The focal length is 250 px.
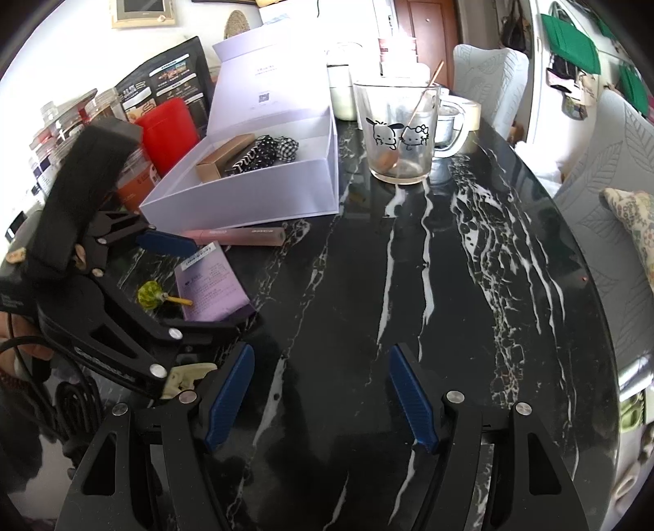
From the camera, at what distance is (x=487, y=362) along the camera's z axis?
123 millimetres

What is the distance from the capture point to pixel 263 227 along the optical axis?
24.2 cm

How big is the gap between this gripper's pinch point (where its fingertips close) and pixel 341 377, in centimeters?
2.5

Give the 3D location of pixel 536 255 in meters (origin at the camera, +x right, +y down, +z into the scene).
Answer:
(0.187, -0.020, 0.160)

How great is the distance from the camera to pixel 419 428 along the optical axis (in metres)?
0.071

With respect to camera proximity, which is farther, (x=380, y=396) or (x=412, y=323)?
(x=412, y=323)

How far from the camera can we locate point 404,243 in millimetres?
195

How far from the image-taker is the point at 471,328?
0.139 meters

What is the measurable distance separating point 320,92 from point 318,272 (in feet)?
1.058

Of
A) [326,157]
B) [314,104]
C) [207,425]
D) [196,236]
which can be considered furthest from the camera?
[314,104]

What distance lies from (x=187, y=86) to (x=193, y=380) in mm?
505

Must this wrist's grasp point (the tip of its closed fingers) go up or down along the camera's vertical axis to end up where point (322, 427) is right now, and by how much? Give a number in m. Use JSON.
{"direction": "down", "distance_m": 0.045}

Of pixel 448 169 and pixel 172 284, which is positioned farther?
pixel 448 169

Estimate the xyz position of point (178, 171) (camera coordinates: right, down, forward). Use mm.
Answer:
(-203, -153, 294)

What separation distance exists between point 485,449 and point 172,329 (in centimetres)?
18.3

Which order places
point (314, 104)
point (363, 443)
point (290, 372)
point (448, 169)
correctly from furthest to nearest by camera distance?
point (314, 104), point (448, 169), point (290, 372), point (363, 443)

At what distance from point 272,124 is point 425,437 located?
1.421 feet

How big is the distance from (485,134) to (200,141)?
51.1 cm

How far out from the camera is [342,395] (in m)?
0.132

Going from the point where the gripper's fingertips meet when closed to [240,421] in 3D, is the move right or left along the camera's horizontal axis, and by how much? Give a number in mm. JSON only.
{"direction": "left", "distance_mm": 51}

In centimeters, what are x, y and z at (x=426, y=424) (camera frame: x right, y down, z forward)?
(3.4, 4.7, 6.7)

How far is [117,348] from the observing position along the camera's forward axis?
8.8 cm

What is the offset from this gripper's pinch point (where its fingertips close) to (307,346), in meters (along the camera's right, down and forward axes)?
(-0.010, 0.007, 0.026)

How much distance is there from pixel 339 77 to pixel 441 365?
455 mm

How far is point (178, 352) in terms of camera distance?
11.4 cm

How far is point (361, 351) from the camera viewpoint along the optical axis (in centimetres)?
14.7
